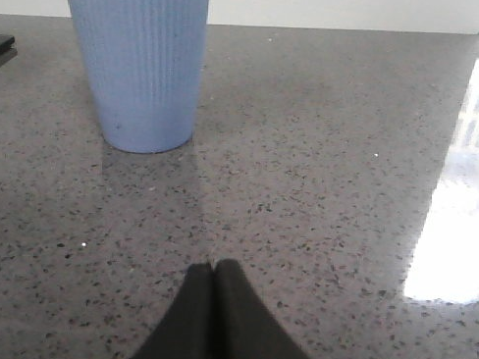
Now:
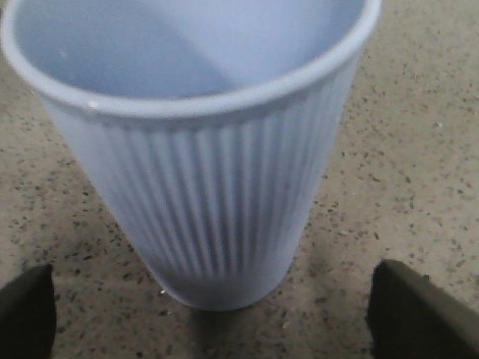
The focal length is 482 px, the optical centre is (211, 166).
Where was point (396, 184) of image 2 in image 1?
[256, 116]
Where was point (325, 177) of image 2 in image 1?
[216, 112]
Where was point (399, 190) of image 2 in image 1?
[258, 118]
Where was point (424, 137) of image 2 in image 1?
[278, 101]
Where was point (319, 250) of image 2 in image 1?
[206, 136]
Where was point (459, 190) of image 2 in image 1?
[292, 119]
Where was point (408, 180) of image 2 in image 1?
[264, 115]
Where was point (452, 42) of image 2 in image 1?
[305, 69]
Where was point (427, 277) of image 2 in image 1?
[264, 146]
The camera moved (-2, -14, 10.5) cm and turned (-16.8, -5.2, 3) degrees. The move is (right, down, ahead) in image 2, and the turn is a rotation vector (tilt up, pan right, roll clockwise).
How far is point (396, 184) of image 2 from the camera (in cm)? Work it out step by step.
Match in image 1: (256, 116)
Lens distortion: small
Corrected for the turn = (256, 116) rotated by (16.8, 5.2, -3) degrees = (299, -41)
Parallax in y = -41 - 184 = -225 px
Pixels from centre = -41 - 166 = -207 px
Depth = (focal length × move down - pixels from centre × move ahead) / parallax = (482 × (-14) - (-207) × 10.5) / (-225) = (-6748 - (-2173.5)) / (-225) = -4574.5 / (-225) = 20.3 cm
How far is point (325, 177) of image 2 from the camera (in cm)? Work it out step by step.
Match in image 1: (216, 112)
Lens distortion: small
Corrected for the turn = (216, 112) rotated by (16.8, 5.2, -3) degrees = (255, -43)
Parallax in y = -43 - 177 = -220 px
Pixels from centre = -43 - 166 = -209 px
Depth = (focal length × move down - pixels from centre × move ahead) / parallax = (482 × (-14) - (-209) × 10.5) / (-220) = (-6748 - (-2194.5)) / (-220) = -4553.5 / (-220) = 20.7 cm
